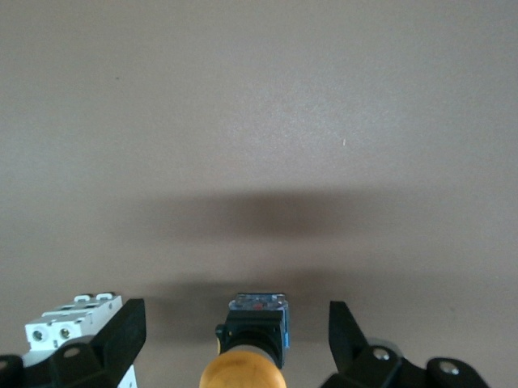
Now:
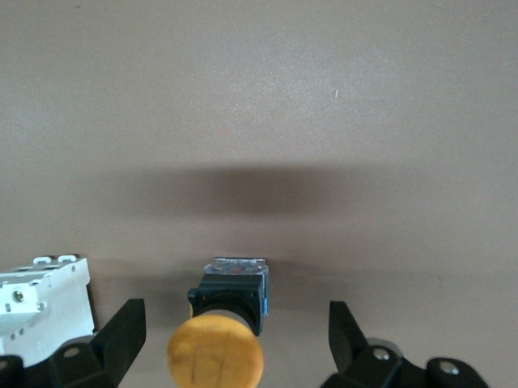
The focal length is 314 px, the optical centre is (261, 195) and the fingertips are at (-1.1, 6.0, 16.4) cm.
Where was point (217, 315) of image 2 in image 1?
[243, 350]
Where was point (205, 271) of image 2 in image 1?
[229, 307]
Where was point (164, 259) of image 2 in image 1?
[192, 295]
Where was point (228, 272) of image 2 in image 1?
[251, 308]
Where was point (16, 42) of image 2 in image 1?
[65, 109]
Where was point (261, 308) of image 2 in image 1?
[282, 342]
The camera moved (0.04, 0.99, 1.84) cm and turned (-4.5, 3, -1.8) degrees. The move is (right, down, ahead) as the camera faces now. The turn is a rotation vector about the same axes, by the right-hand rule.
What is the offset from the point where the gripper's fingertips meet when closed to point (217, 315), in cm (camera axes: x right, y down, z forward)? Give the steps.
Match in image 1: (243, 350)
Lens distortion: small
Corrected for the turn = (243, 350) rotated by (4.5, -3, 1.8) degrees = (223, 320)
Disparity in x = 223 − 217 = 6 px, too small to triangulate
Depth ≈ 12.2 cm
Right of the camera = (x − centre x) × depth / focal length = (217 − 261) × 12.2 / 314 = -1.7 cm
Down from the camera = (y − centre y) × depth / focal length = (315 − 195) × 12.2 / 314 = 4.7 cm
Offset = (right, down, depth) − fingertips = (-1.7, 4.7, 12.2) − (-1.1, 6.0, 16.4) = (-0.6, -1.3, -4.2) cm
Between the fingers? maybe
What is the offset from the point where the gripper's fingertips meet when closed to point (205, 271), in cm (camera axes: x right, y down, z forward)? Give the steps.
Match in image 1: (229, 307)
Lens distortion: small
Corrected for the turn = (229, 307) rotated by (4.5, -3, 1.8) degrees = (210, 279)
Disparity in y = 279 − 271 = 8 px, too small to triangulate
Depth ≈ 18.0 cm
Right of the camera = (x − centre x) × depth / focal length = (205 − 261) × 18.0 / 314 = -3.2 cm
Down from the camera = (y − centre y) × depth / focal length = (271 − 195) × 18.0 / 314 = 4.4 cm
Offset = (right, down, depth) − fingertips = (-3.2, 4.4, 18.0) − (-1.1, 6.0, 16.4) = (-2.1, -1.6, 1.6) cm
Between the fingers? no
